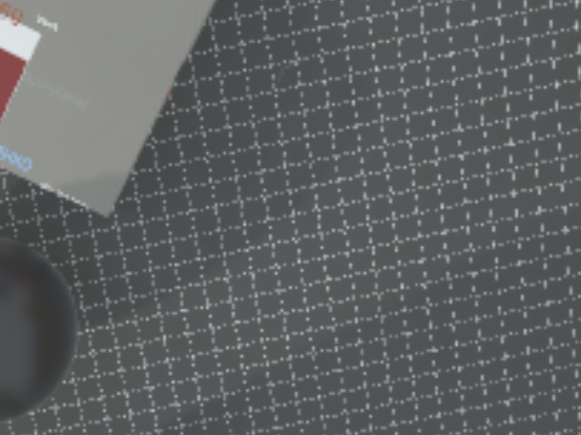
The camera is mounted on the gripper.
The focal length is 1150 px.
**Question:** What depth does the camera see point (58, 181) at? (in millimeters)
**Answer:** 385

**Question:** Is it more than 180 millimetres from the camera to point (350, 90)? Yes or no?
**Answer:** yes

**Question:** Need depth of point (539, 90) from the camera. (in millimeters)
**Answer:** 453

**Question:** Please determine whether point (64, 30) is closer to the camera than point (281, 399). Yes or no?
**Answer:** yes

**Question:** What is the distance between point (58, 181) and point (487, 407), measured point to point? (in millimeters)
**Answer:** 204

**Question:** Is the separation between point (479, 30) and the camera under 1000 millimetres? Yes or no?
**Answer:** yes

**Question:** Estimate depth: point (487, 407). (in millimeters)
**Answer:** 478

